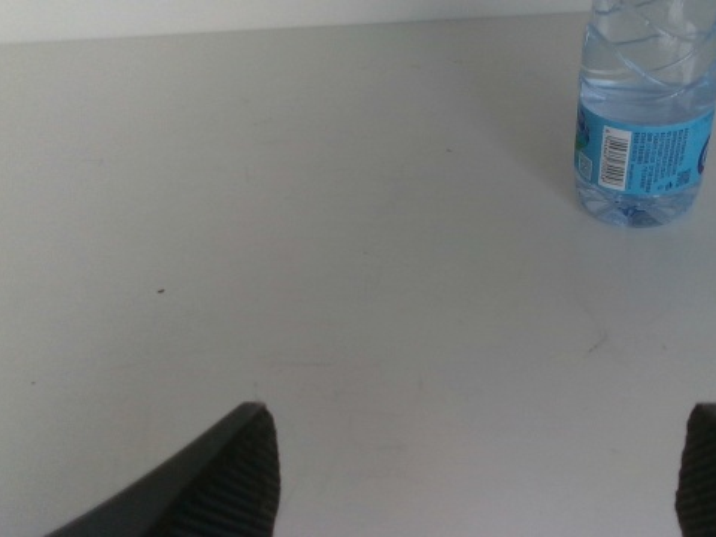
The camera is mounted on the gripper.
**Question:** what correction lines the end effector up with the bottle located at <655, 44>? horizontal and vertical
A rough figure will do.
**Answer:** Right by 9 cm and up by 6 cm

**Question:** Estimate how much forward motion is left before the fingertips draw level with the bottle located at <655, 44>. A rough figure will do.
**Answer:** 21 cm

